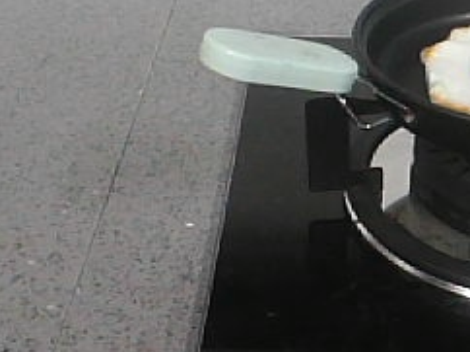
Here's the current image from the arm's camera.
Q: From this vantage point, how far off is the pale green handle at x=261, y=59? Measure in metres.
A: 0.358 metres
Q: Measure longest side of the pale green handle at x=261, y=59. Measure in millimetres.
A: 63 millimetres
